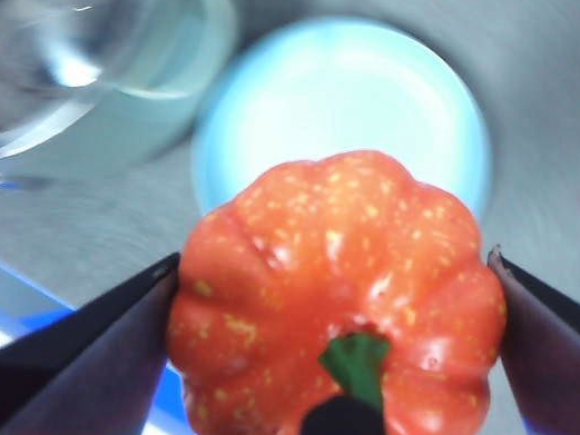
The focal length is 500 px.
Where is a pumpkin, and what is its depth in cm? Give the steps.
Pixel: (337, 283)
Opposite edges: (177, 294), (502, 294)
Size in the image = 502 - 177 = 325 px
True size ≈ 7.0 cm
Distance from the camera = focal length * true size / size in the image = 500 * 7.0 / 325 = 10.8 cm
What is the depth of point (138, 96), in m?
0.27
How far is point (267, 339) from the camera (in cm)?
9.7
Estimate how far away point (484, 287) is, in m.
0.11
